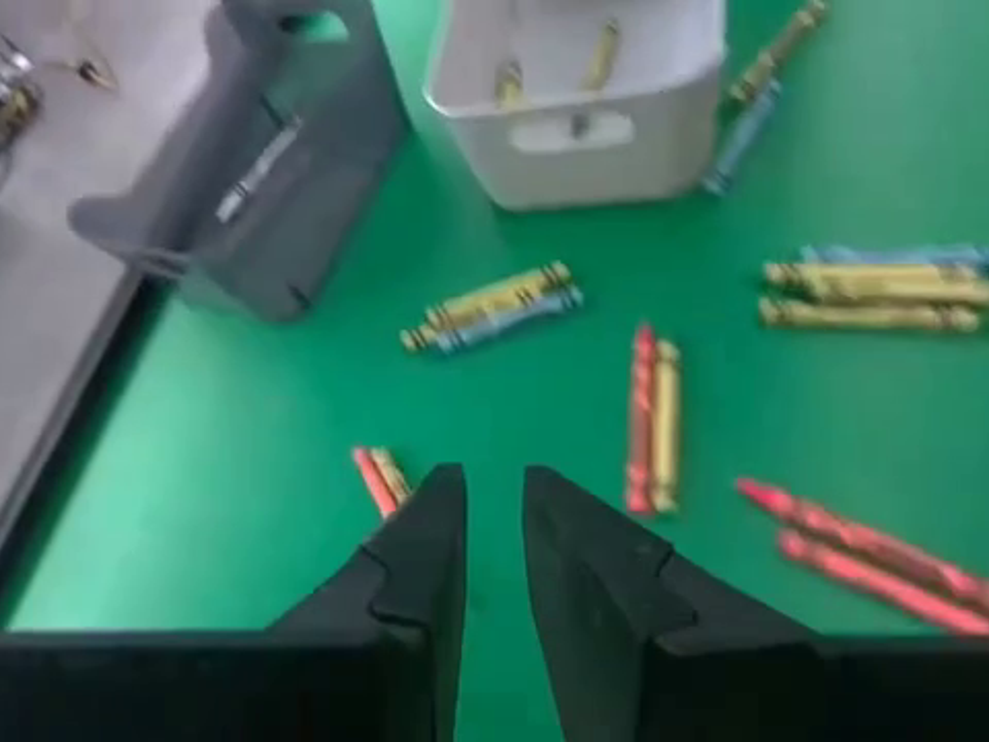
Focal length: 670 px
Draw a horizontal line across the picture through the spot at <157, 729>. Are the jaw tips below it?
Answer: no
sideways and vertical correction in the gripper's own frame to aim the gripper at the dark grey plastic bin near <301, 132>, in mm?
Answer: left 83, up 57
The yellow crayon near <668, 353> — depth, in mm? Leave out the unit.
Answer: 304
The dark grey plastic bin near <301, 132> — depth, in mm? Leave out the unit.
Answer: 359
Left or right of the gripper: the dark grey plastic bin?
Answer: left
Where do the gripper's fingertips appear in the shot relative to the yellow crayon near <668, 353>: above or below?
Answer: below
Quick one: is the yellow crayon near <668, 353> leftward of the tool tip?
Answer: no
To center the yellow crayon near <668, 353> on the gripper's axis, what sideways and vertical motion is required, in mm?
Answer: right 96, down 38
